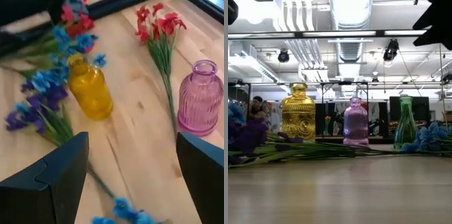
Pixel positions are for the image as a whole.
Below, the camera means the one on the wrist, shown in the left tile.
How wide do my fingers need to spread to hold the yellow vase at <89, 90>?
approximately 5.9 cm
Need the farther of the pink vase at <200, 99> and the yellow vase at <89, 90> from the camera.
the yellow vase
